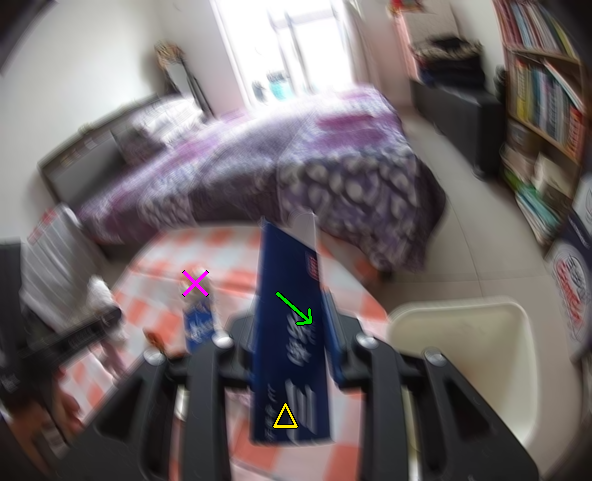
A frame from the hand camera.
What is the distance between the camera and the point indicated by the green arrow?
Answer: 0.102 meters
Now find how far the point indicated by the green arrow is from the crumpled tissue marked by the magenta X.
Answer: 0.285 meters
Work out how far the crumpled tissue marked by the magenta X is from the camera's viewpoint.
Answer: 0.332 meters
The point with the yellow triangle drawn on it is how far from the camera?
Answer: 0.066 meters
